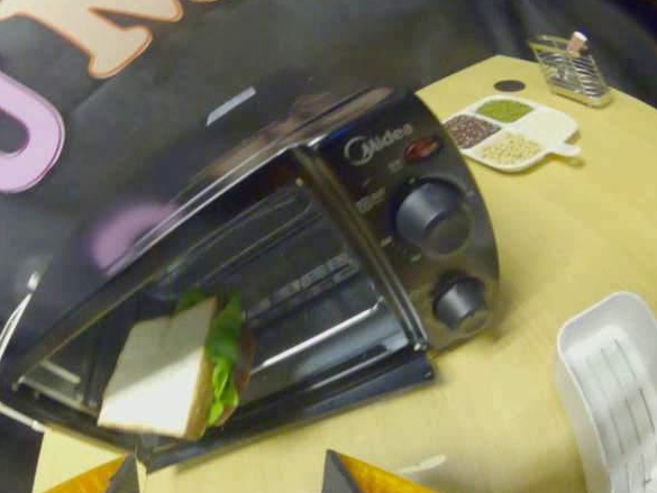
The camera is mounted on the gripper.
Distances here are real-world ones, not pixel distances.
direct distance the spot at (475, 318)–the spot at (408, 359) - 6.5 cm.
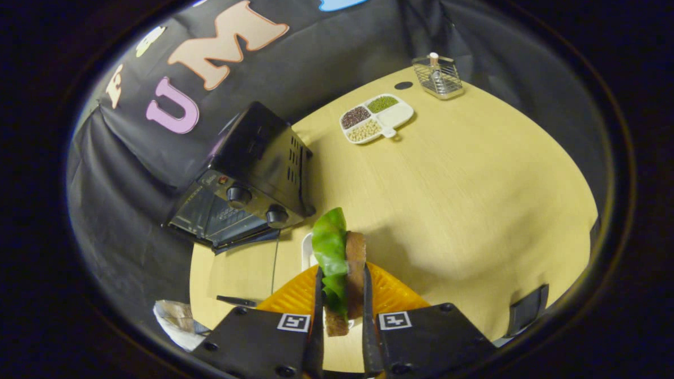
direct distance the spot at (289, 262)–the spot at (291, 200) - 12.7 cm.
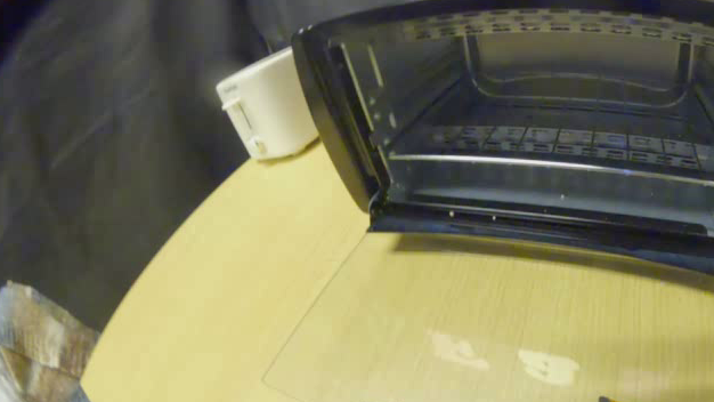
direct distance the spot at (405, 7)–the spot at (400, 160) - 14.7 cm.
